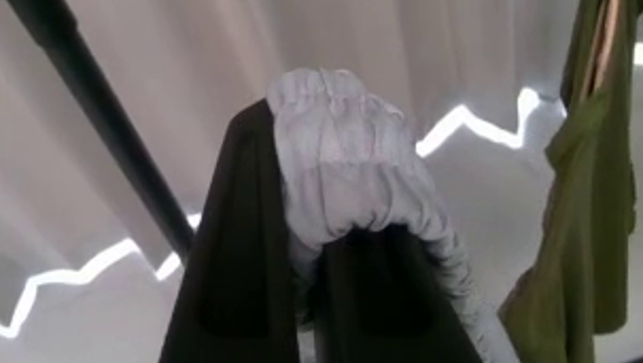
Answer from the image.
What's the distance from my viewpoint to point (22, 153)? Answer in feet. Just the number.
Answer:
4.0
point (287, 3) further than 3 ft from cam
Answer:
yep
What is the Euclidean distance between point (20, 173) and point (88, 179)? Answer in feet. Just the number.
Answer:
0.4
Estimate, in the real 3D scene, the distance from point (489, 96) to point (22, 153). Answer in feet. Just the number.
Answer:
3.1
Which object lies further away from the lens, point (209, 79) or point (489, 96)?
Answer:
point (489, 96)
Estimate depth: point (88, 179). Answer in feet. Just the number.
Answer:
4.3
What's the distance from my viewpoint to point (5, 344)? Answer in feet. Just the number.
Answer:
4.8
